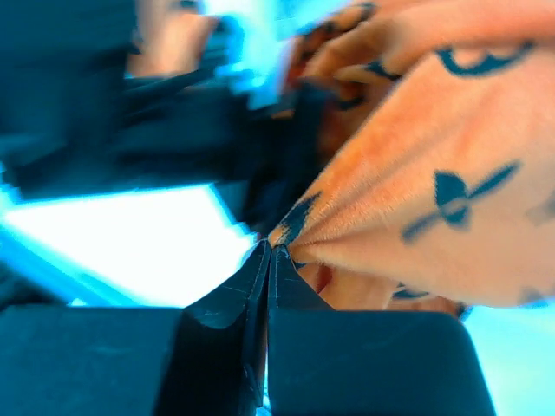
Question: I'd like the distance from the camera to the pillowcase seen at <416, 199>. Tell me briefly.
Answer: The pillowcase seen at <416, 199> has a depth from the camera of 139 millimeters.

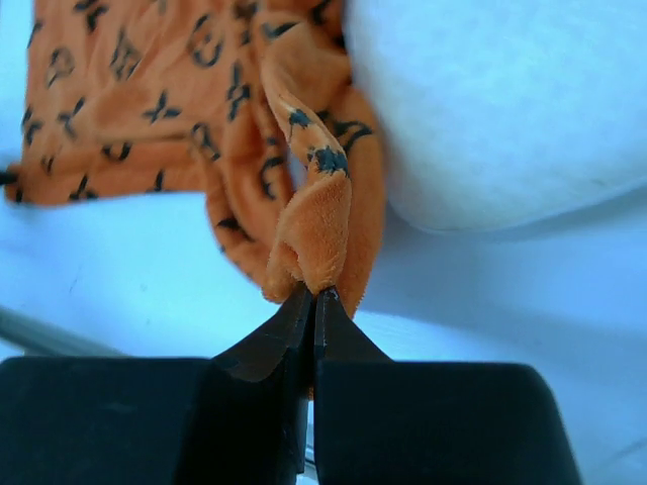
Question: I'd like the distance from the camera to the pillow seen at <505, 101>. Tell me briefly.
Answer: The pillow seen at <505, 101> has a depth from the camera of 217 millimeters.

